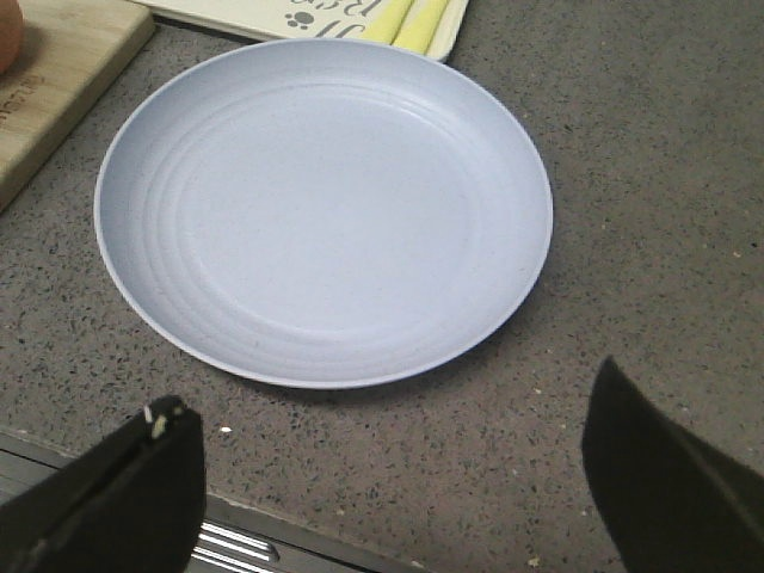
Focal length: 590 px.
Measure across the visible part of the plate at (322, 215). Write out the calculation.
True size ≈ 22.0 cm
Edge pixels: (96, 230), (552, 197)
Size in the image = √((552 − 96)² + (230 − 197)²) = 457 px
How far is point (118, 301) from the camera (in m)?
0.29
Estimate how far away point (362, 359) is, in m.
0.27
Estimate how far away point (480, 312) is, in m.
0.28
